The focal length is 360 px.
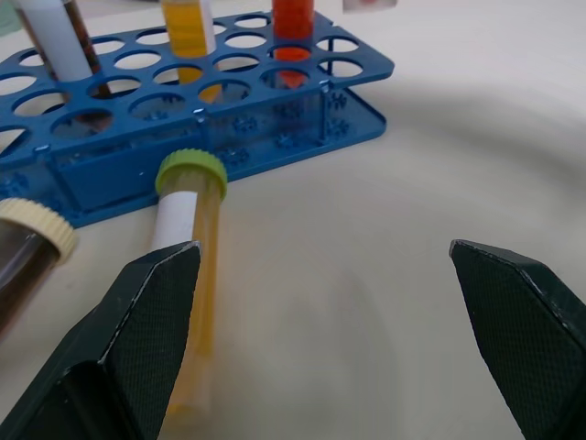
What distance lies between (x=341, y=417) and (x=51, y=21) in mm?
227

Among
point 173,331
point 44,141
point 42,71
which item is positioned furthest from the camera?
point 42,71

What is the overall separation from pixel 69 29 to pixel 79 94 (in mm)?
34

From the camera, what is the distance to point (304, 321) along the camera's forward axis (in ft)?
0.48

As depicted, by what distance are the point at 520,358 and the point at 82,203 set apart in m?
0.19

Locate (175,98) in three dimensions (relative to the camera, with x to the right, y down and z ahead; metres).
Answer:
(-0.063, -0.066, 0.193)

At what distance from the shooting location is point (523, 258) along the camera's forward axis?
0.08 m

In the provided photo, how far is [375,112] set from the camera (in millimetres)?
246

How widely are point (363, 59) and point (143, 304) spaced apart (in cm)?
20.2

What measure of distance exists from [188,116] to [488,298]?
0.15m

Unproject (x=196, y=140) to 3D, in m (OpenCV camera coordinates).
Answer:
(-0.049, -0.041, 0.185)

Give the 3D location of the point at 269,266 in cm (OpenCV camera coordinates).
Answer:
(-1.1, 2.0, 16.5)

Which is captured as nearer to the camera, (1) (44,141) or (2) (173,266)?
(2) (173,266)

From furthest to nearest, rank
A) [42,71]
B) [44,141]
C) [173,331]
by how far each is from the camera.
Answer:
1. [42,71]
2. [44,141]
3. [173,331]

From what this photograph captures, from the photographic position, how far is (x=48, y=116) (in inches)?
7.05

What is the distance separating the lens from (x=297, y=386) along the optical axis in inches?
5.05

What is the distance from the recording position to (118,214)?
0.630ft

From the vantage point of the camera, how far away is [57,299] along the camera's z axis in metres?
0.16

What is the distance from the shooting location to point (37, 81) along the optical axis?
20.3cm

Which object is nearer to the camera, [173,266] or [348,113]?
[173,266]

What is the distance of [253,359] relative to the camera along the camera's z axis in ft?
0.44

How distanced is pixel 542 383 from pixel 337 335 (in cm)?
8.2
